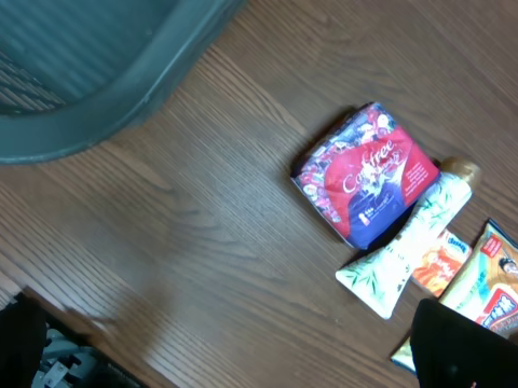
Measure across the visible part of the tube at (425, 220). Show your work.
Physical size ≈ 21.6 cm
Edges: (360, 298), (473, 164)
Size in the image = √((473 - 360)² + (298 - 164)²) = 175 px
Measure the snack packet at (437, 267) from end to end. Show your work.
Physical size ≈ 7.3 cm
Edges: (423, 287), (459, 239)
Size in the image = √((459 - 423)² + (287 - 239)²) = 60 px
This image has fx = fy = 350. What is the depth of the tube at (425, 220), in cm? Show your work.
Depth = focal length · physical size / size in the image = 350 · 21.6 / 175 = 43.2 cm
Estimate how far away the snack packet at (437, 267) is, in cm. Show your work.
Depth = focal length · physical size / size in the image = 350 · 7.3 / 60 = 42.6 cm
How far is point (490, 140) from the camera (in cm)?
46.4
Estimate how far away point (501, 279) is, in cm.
46.7
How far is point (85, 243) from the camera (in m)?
0.405
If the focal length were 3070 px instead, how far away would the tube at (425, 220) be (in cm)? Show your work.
Depth = focal length · physical size / size in the image = 3070 · 21.6 / 175 = 378.9 cm
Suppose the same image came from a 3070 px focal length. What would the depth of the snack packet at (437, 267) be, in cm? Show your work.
Depth = focal length · physical size / size in the image = 3070 · 7.3 / 60 = 373.5 cm
